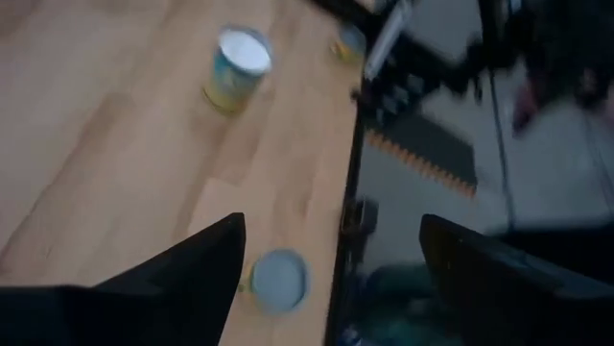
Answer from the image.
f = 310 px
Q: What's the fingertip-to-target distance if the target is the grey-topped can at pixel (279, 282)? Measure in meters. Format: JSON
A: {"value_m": 0.293}
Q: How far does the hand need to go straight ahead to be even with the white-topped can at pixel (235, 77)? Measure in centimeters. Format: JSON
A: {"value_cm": 29.2}
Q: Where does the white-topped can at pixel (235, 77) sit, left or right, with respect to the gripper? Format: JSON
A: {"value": "left"}
